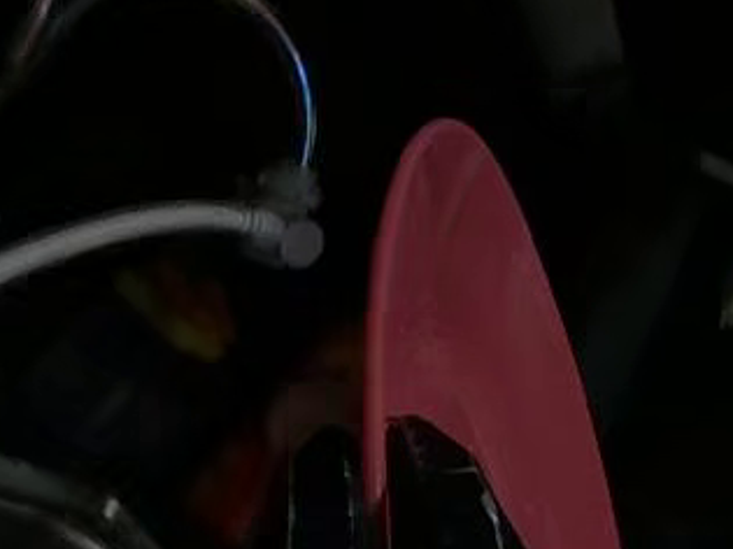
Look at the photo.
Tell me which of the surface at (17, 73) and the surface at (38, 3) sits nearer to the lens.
the surface at (38, 3)
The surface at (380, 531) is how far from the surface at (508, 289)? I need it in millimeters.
about 137 millimeters
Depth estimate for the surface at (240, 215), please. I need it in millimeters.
about 505 millimeters
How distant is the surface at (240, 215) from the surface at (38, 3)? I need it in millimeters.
about 203 millimeters
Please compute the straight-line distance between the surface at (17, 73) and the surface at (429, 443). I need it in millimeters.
about 430 millimeters
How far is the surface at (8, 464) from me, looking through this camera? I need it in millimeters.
about 578 millimeters
